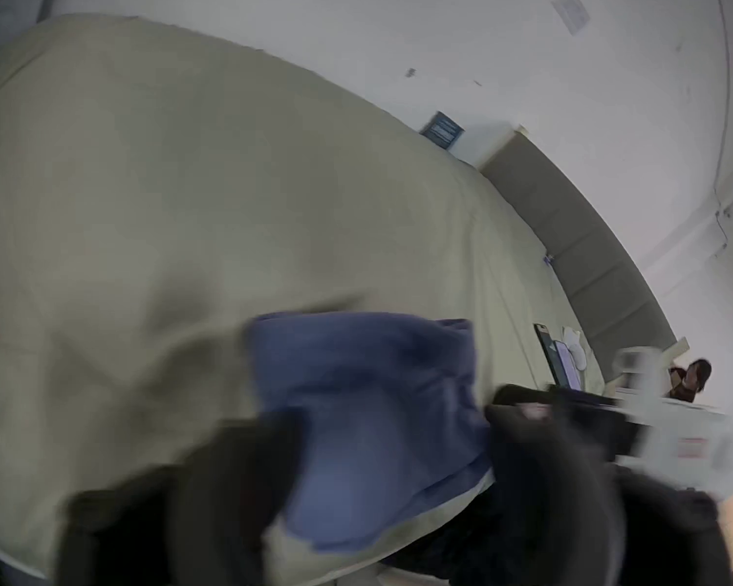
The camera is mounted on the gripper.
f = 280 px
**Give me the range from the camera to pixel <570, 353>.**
613 mm

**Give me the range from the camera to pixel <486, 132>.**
1147 mm

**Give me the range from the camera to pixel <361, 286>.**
326 mm

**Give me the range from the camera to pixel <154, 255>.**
199 mm

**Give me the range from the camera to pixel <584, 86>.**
865 mm

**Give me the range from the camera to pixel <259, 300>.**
242 mm

